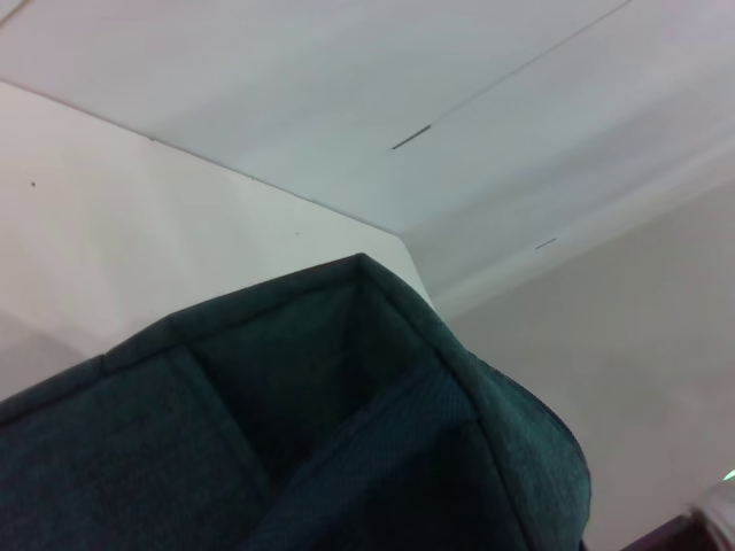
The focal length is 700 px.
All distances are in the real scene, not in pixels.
How long would a straight line from the spot at pixel (587, 421) to the spot at pixel (47, 191) be?
125.2cm
Need depth of the spot at pixel (45, 313) from the camera.
33.7cm
Give the depth of the spot at pixel (587, 421) relative to the camera.
141.4cm
Tell me the distance between the camera and the spot at pixel (294, 248).
63.0cm
What's the distance from my viewpoint to the spot at pixel (696, 150)?
100.9cm
